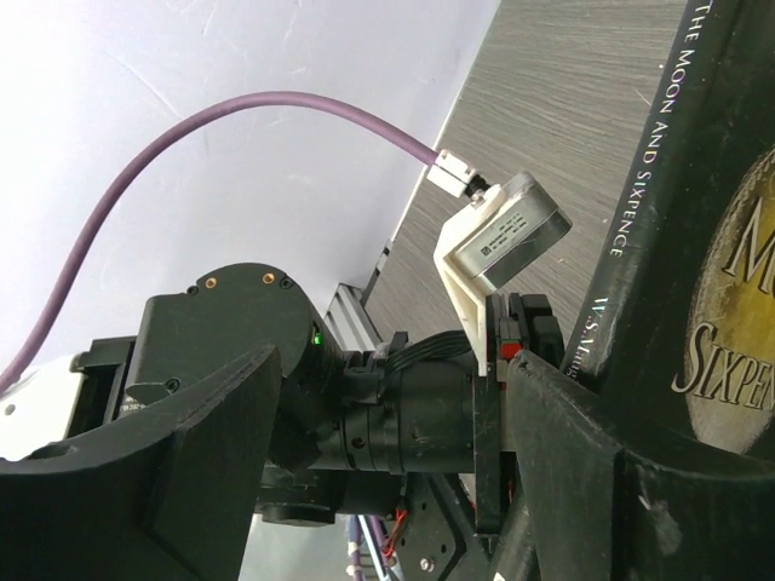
> With 2 centimeters more along my pointing direction, would I still be short of the dark green book? True or false?
True
> Are the gripper and the dark green book aligned to within 5 centimeters? True or false?
False
